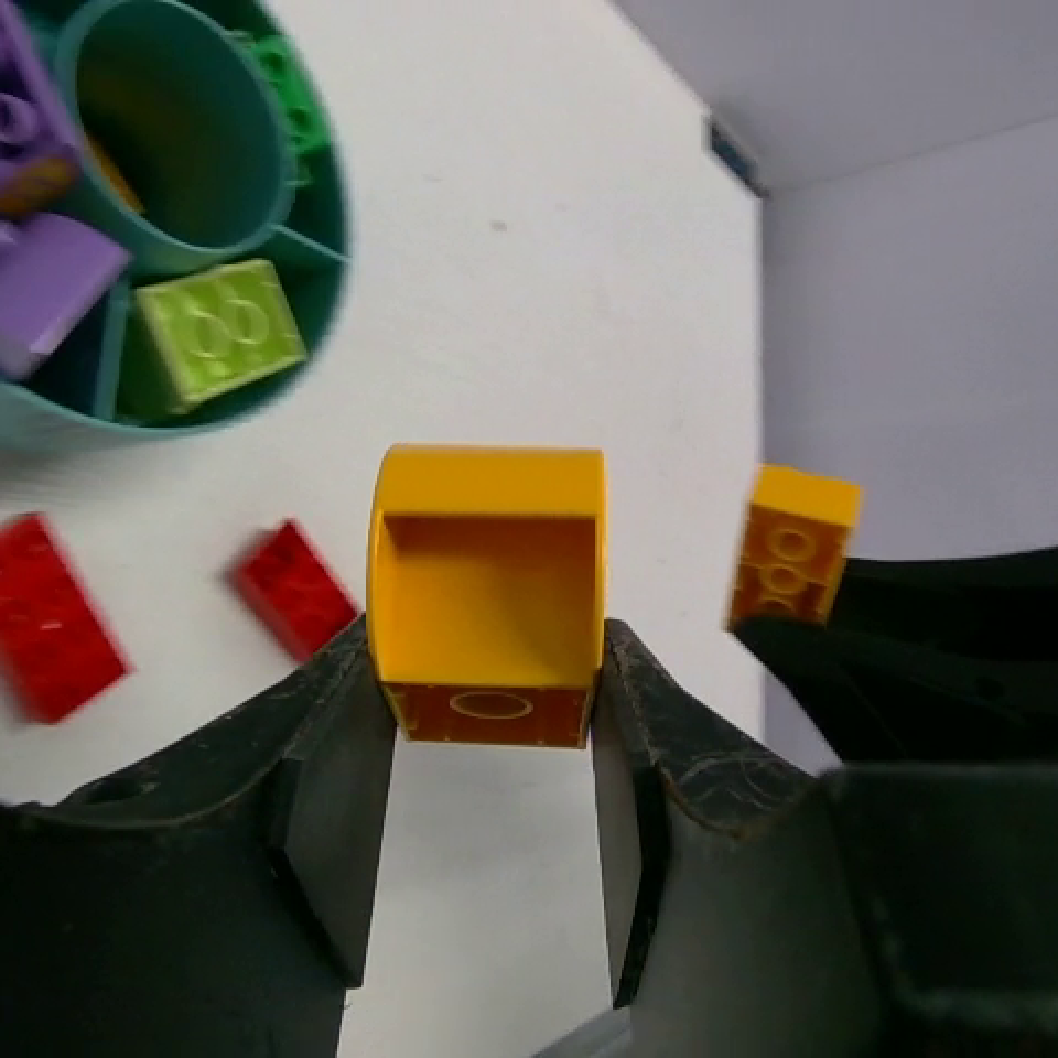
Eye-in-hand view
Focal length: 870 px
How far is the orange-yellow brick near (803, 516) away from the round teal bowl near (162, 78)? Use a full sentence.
The segment joining the orange-yellow brick near (803, 516) and the round teal bowl near (162, 78) has a length of 219 millimetres.
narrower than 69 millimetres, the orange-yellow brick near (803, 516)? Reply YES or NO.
YES
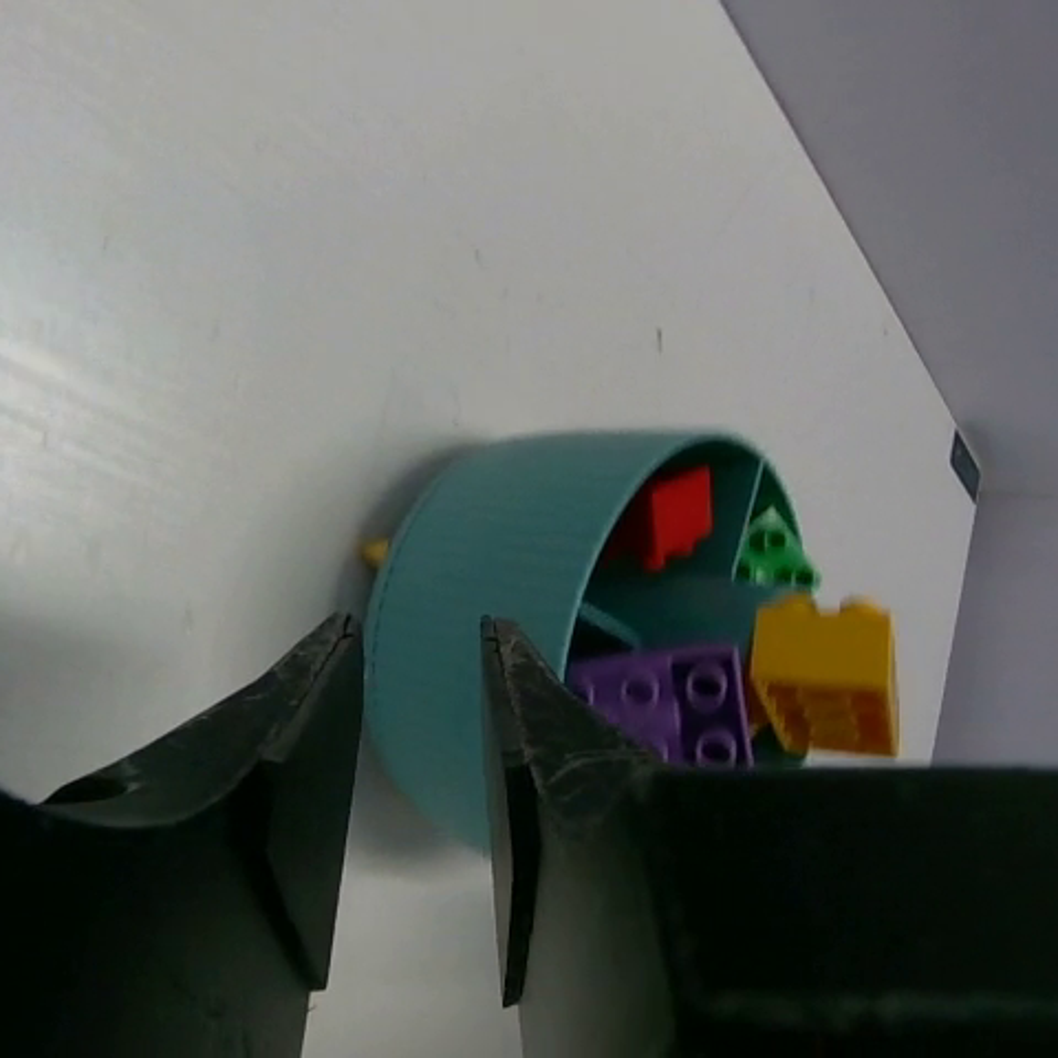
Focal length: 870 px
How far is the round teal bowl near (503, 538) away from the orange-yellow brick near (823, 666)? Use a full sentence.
The segment joining the round teal bowl near (503, 538) and the orange-yellow brick near (823, 666) has a length of 87 millimetres.
